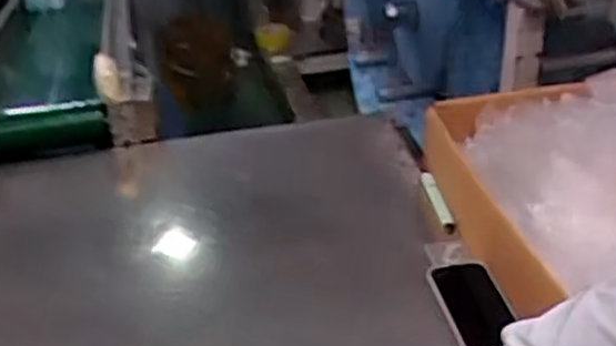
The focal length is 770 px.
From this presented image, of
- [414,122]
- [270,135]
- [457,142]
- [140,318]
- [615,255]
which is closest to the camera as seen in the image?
[615,255]

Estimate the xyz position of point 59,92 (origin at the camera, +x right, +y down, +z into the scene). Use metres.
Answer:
(-0.706, -0.228, 2.188)

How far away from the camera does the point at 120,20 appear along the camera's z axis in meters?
1.827

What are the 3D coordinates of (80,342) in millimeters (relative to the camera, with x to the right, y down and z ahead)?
(-418, 311, 1423)

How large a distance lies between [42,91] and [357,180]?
131.1cm

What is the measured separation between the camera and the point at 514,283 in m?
1.285

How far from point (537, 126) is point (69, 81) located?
1459mm

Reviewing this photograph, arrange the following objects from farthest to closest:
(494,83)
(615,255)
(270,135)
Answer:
(494,83) → (270,135) → (615,255)

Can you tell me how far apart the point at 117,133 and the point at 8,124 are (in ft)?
0.575

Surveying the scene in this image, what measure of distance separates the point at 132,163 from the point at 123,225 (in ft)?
0.379

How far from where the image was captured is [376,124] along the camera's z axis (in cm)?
119.8

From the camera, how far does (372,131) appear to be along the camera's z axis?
1.196 metres

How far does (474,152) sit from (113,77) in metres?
0.589

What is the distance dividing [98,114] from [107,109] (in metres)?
0.018

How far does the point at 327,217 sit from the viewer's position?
118.5cm

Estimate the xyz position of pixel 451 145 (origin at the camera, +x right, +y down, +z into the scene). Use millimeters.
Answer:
(205, -39, 1098)

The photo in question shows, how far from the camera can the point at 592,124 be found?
111.9 centimetres

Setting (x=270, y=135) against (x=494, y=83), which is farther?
(x=494, y=83)

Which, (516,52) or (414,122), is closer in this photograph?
(516,52)

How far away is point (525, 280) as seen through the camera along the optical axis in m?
1.273

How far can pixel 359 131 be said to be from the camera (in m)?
1.201

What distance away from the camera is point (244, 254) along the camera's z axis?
133.6 cm

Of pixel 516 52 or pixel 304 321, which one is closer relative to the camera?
pixel 304 321
